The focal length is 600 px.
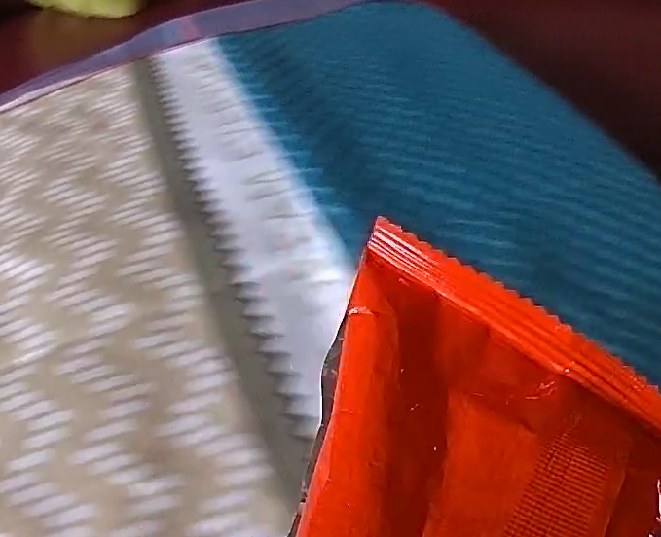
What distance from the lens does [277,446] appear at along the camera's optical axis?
0.205 m

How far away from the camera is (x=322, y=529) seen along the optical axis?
0.083m

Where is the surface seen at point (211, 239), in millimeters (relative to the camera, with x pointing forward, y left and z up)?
(274, 54, 14)

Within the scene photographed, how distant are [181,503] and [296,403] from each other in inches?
2.19

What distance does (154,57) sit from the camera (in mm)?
407

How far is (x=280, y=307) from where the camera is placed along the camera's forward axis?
0.245 metres

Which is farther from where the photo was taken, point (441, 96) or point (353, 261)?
point (441, 96)

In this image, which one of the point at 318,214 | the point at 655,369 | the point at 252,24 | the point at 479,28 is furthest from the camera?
the point at 479,28

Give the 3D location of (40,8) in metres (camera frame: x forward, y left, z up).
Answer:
(0.667, 0.375, 0.357)

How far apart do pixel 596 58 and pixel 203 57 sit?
404 millimetres

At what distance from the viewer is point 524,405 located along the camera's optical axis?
0.084 m

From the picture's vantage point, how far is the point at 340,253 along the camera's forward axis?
0.863 feet

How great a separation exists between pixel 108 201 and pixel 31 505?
0.161 meters

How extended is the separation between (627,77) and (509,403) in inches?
23.46

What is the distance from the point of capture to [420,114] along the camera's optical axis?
1.121 ft

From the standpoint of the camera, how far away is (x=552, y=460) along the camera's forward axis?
0.080 metres

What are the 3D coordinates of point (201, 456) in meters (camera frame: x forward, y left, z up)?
(0.202, 0.046, -0.064)

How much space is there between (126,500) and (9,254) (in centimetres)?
15.5

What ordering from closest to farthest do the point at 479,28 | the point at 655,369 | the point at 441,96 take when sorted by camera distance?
the point at 655,369 → the point at 441,96 → the point at 479,28

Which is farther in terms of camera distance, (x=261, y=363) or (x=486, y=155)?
(x=486, y=155)

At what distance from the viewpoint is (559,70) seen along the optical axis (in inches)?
21.77

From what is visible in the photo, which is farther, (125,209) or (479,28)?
(479,28)

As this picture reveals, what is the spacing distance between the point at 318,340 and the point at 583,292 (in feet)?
0.386
